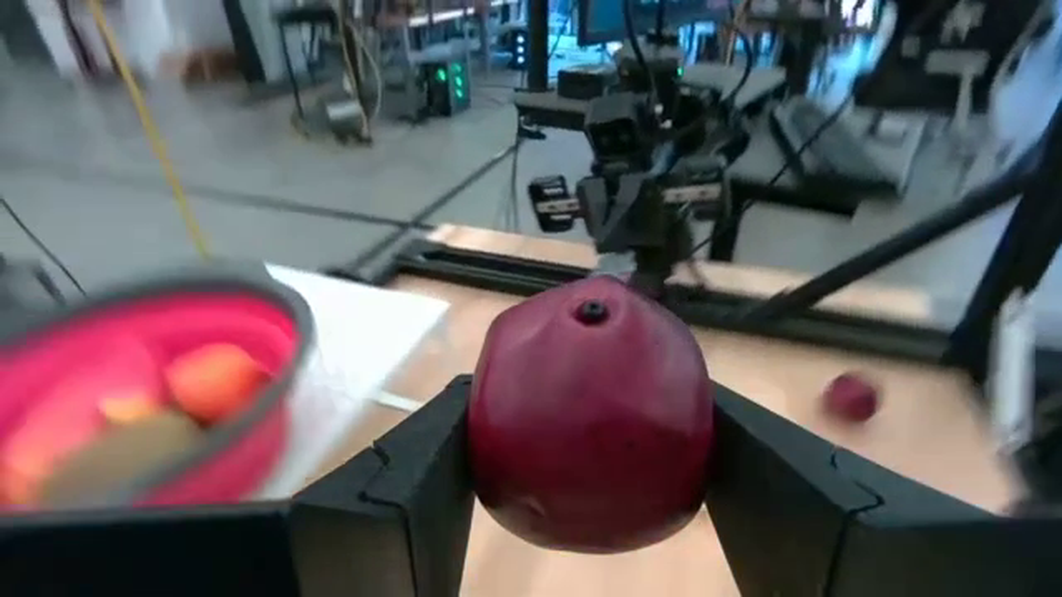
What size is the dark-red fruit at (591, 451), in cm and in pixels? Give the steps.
True size ~ 4.7 cm
Edge pixels: (591, 276), (591, 553)
Size in pixels = 553 - 276 = 277 px
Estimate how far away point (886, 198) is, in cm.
86.3
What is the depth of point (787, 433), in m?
0.079
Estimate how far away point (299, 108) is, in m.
5.067
